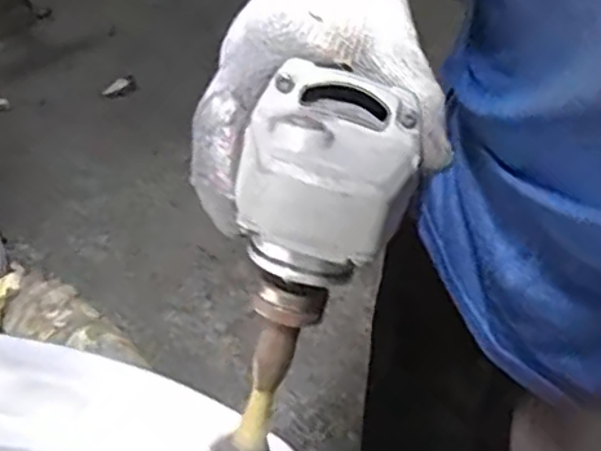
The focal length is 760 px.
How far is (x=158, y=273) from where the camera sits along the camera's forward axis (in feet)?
4.976

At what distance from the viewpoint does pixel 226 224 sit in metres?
0.323

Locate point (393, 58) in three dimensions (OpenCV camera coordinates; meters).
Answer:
(0.044, -0.078, 0.346)

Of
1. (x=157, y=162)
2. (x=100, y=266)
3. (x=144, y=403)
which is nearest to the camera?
(x=144, y=403)

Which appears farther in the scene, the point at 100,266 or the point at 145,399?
the point at 100,266

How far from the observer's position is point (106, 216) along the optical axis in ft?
5.523

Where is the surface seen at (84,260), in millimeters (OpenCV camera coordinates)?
(-439, 68, 1578)

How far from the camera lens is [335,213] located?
0.887ft

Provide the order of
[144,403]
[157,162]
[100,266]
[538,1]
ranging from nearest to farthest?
[538,1], [144,403], [100,266], [157,162]

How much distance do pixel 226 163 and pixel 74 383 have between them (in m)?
0.161

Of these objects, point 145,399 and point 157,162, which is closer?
point 145,399

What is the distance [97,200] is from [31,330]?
1.256m

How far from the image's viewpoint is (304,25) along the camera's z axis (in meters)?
0.342

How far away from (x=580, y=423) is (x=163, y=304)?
130.9 centimetres

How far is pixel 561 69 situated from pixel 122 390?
0.893 ft

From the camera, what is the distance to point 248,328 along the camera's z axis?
4.723 feet

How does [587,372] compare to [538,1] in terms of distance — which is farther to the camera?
[587,372]

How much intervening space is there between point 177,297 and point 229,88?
1197 mm

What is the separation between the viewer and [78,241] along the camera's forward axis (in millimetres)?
1621

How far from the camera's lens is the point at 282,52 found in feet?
1.110

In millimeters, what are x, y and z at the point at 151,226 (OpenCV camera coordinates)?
(-319, -1, 1657)

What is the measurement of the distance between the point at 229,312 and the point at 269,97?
3.858 feet

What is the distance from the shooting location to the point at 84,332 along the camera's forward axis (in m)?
0.490
